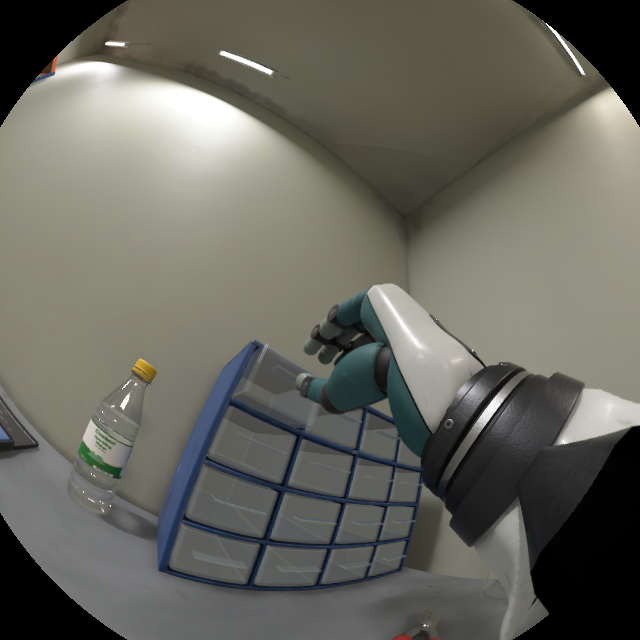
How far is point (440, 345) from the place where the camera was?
77mm

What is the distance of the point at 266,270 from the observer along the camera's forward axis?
542 millimetres

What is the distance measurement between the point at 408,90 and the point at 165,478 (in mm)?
2010

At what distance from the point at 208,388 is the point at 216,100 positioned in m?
1.612

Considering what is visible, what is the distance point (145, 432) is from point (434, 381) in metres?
0.400

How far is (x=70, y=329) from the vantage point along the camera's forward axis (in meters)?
0.215

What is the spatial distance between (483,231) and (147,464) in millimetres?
1300

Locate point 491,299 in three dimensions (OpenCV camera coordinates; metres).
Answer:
(0.570, -0.068, 0.596)

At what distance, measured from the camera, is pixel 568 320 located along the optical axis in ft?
1.057

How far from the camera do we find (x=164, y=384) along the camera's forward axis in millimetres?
306

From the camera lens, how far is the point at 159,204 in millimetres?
411

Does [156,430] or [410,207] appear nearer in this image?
[156,430]

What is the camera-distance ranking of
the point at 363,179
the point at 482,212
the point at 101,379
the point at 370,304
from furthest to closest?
the point at 363,179 → the point at 482,212 → the point at 101,379 → the point at 370,304

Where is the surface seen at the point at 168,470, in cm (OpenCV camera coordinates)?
(-24.4, 24.2, 24.6)

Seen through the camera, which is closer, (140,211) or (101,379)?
(101,379)

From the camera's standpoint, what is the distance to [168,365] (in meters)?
0.323

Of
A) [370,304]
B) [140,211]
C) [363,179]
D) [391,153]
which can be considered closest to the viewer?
[370,304]

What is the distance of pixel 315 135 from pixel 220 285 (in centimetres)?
150.6

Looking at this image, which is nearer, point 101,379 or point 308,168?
point 101,379

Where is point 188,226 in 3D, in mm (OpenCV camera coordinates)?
(-317, -225, 446)

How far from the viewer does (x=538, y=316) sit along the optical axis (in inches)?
16.35

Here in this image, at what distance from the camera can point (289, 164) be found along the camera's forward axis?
34.26 inches

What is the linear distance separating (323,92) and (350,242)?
1250mm
